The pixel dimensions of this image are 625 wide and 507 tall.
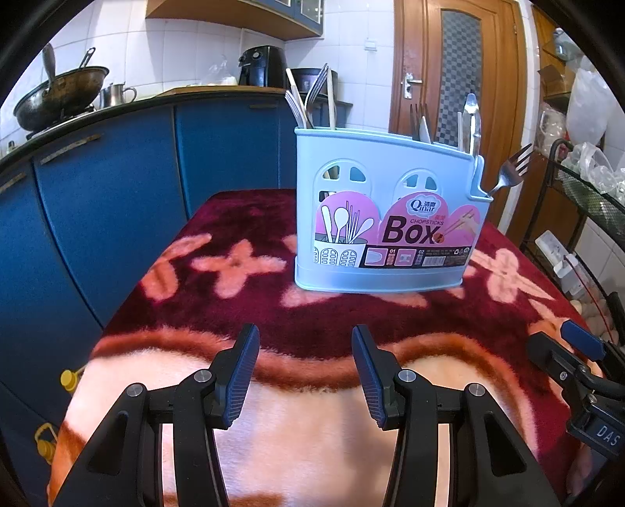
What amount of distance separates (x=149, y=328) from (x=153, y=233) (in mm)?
493

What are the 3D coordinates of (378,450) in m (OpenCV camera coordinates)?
(0.039, 0.102, 0.101)

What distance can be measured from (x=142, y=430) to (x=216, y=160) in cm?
74.7

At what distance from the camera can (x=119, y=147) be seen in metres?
0.364

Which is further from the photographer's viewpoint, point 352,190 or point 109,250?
point 109,250

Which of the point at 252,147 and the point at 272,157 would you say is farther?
the point at 272,157

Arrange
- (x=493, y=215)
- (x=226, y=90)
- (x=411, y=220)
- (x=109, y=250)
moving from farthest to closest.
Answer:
(x=493, y=215)
(x=226, y=90)
(x=109, y=250)
(x=411, y=220)

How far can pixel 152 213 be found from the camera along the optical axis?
1.712 ft

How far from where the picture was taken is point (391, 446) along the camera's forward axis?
10.2cm

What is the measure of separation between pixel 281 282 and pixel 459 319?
0.568 ft

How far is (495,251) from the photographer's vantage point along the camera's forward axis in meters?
0.298

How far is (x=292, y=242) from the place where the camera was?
292mm

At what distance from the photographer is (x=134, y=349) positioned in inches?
5.55

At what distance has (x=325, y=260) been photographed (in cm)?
20.7

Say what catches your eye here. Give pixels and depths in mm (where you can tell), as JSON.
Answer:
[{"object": "dark red flowered blanket", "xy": [242, 312], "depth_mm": 191}, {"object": "wok", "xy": [59, 94]}]

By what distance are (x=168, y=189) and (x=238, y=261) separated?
0.455 meters

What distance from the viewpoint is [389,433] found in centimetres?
10.9

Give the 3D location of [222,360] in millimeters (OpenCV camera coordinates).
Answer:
(-34, 37, 86)
